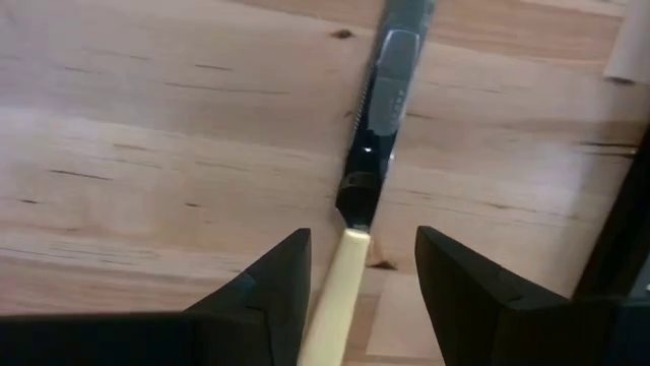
For alignment with the knife at (396,55), how should the TCP move sideways and vertically in the tool frame? Answer in a sentence. -> For the TCP to aim directly at the knife at (396,55), the required in-plane correction is 0.012 m to the right and 0.058 m up.
Would a 0.045 m advance of the TCP along its approach vector fall short of the knife at (396,55)? -> No.
